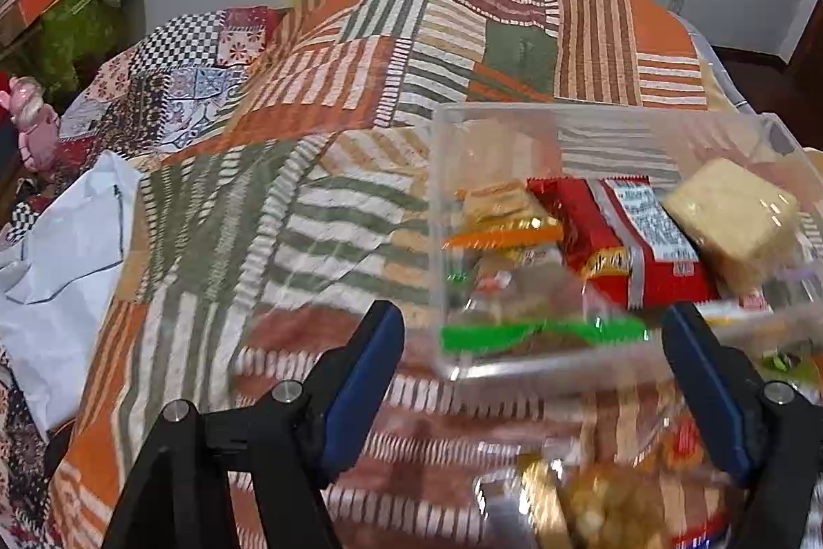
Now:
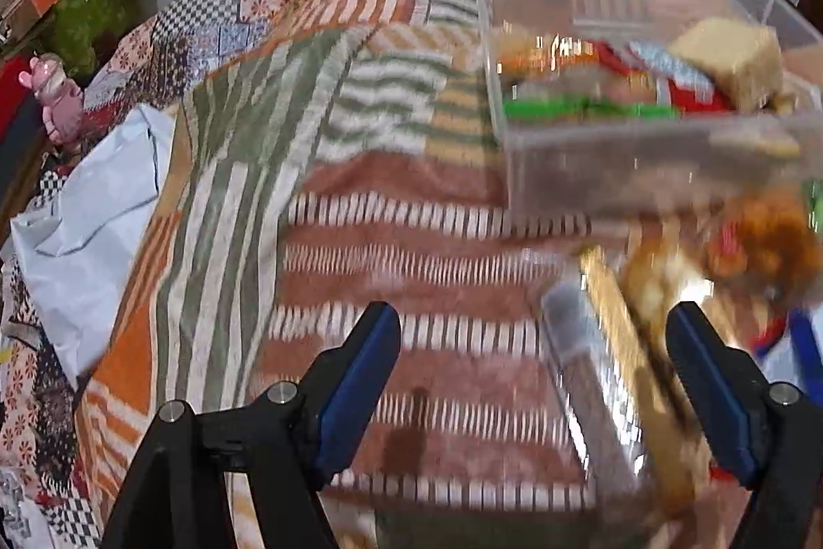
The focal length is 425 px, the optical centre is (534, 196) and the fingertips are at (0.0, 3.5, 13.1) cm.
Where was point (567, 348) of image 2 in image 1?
out of view
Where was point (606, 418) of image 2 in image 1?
out of view
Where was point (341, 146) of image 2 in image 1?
[288, 289]
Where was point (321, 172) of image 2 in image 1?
[268, 320]
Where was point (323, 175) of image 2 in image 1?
[270, 326]
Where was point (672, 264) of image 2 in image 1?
[615, 490]
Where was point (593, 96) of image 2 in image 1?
[549, 317]
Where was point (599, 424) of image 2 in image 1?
out of view
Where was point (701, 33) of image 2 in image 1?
[700, 194]
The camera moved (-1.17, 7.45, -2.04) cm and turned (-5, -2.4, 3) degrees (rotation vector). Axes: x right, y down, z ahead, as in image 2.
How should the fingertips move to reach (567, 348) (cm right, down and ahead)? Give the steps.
Match in image 1: out of view, so can't triangulate
Estimated depth ≈ 15.9 cm
Right of the camera ≈ 1.3 cm
Down from the camera ≈ 6.0 cm
From the fingertips = (right, down, depth) − fingertips = (1.3, 6.0, 15.9) − (0.0, 3.5, 13.1) = (1.3, 2.5, 2.8) cm
Between the fingers? no
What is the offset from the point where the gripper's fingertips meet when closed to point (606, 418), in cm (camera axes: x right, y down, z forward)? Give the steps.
Match in image 1: out of view, so can't triangulate
Estimated depth ≈ 13.8 cm
Right of the camera ≈ 2.6 cm
Down from the camera ≈ 8.1 cm
From the fingertips = (right, down, depth) − fingertips = (2.6, 8.1, 13.8) − (0.0, 3.5, 13.1) = (2.6, 4.6, 0.7) cm
Between the fingers? no
